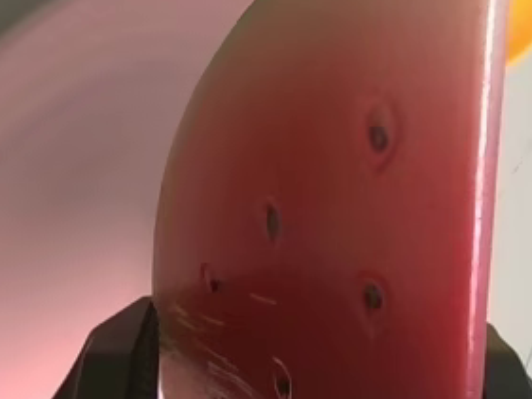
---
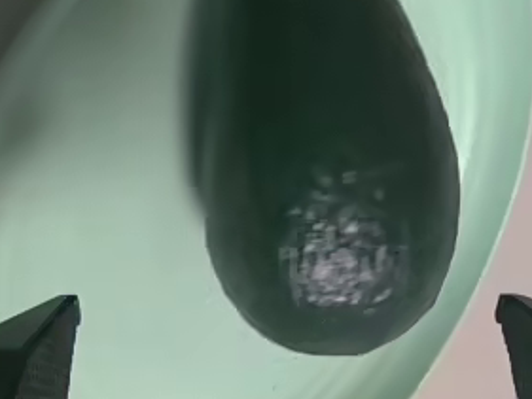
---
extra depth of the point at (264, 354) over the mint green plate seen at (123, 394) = 2.8 centimeters
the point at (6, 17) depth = 13.4 centimeters
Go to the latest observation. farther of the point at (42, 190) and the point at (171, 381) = the point at (171, 381)
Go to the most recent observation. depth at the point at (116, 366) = 17.9 centimeters
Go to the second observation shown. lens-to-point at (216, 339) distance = 19.7 centimeters
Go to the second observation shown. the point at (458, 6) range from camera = 20.0 centimeters
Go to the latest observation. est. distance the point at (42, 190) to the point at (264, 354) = 9.0 centimeters
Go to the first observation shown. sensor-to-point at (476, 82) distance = 7.4 centimeters
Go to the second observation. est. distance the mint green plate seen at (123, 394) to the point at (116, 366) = 1.0 centimeters
